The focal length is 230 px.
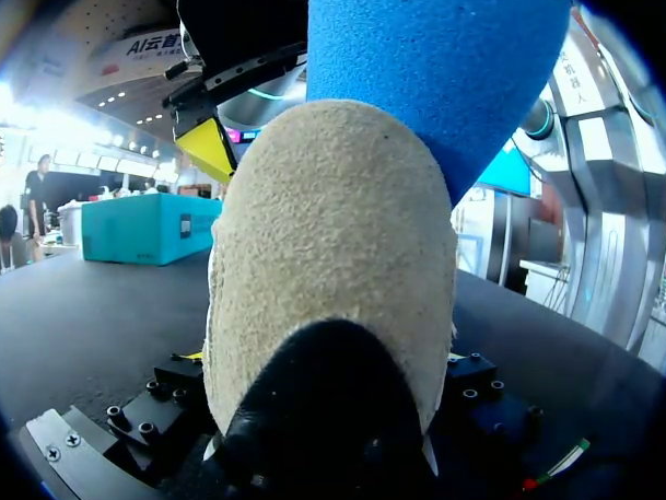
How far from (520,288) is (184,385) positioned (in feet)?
7.738

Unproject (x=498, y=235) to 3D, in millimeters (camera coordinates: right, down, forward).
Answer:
(1448, -136, 1654)

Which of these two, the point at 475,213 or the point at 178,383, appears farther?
the point at 475,213

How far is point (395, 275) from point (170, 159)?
777.0 cm

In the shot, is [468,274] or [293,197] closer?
[293,197]

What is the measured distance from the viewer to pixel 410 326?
0.057m

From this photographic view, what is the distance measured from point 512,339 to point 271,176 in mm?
246

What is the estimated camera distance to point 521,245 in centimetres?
154.6

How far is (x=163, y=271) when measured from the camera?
12.64 inches

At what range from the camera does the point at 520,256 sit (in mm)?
1562

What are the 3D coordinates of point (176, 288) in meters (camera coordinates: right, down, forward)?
(-0.212, 0.051, 0.260)

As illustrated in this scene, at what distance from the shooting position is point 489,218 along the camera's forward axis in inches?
68.90

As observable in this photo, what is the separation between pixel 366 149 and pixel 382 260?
3.3 centimetres

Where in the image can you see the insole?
(439, 66)

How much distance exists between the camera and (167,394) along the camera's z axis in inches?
2.56

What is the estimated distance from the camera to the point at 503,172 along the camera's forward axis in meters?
1.353

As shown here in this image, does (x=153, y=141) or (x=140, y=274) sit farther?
(x=153, y=141)

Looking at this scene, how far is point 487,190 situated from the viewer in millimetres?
1789
